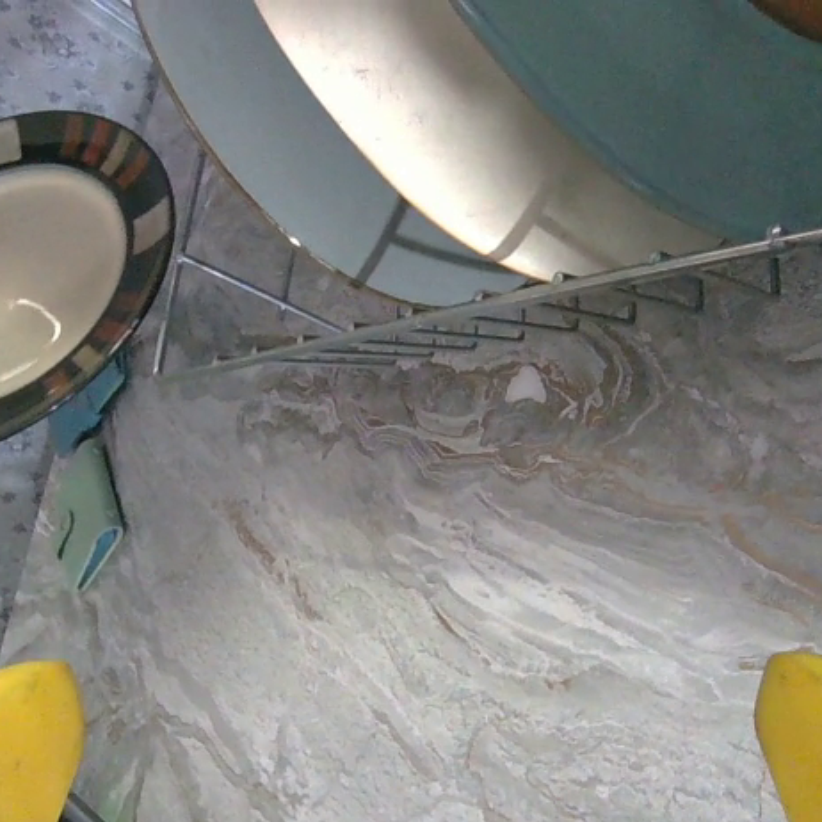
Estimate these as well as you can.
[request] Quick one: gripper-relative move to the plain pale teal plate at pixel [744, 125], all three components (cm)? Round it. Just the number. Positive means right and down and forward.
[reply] (+8, -7, +11)
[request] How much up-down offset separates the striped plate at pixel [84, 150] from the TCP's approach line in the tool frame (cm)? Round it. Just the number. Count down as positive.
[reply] -5
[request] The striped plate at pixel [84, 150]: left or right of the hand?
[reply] left
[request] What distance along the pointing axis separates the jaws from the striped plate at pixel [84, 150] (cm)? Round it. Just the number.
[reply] 35
